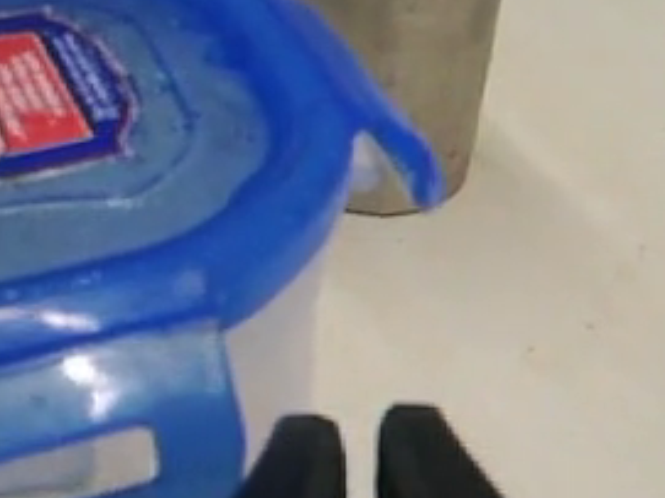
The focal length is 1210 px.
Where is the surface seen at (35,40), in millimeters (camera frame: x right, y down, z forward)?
(-36, -25, 145)

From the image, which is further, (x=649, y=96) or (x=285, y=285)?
(x=649, y=96)

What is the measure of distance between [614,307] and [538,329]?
2.7cm

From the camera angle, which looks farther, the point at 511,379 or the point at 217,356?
the point at 511,379

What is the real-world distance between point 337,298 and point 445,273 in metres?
0.036

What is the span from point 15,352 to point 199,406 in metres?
0.017

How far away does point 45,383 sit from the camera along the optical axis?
10.7 cm

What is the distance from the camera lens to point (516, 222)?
401 millimetres

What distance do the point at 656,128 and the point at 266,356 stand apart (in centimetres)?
34.9

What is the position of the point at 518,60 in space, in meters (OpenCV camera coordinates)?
(0.074, -0.075, 0.482)

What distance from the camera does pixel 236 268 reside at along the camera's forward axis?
0.116 metres

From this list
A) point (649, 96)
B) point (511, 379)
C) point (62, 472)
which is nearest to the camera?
point (62, 472)

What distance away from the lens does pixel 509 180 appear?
419 millimetres

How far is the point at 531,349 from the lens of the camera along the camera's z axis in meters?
0.354

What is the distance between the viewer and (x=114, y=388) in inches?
4.25

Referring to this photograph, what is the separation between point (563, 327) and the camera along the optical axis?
1.189 ft

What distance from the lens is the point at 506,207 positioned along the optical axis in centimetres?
40.7

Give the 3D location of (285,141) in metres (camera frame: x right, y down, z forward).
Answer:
(-0.005, -0.012, 0.130)

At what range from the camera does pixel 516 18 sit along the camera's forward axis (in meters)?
0.509

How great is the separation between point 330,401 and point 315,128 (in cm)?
21.2

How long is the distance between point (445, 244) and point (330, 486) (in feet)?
0.971

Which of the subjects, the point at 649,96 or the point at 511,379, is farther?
the point at 649,96

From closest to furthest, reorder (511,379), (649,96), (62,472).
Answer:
(62,472) → (511,379) → (649,96)
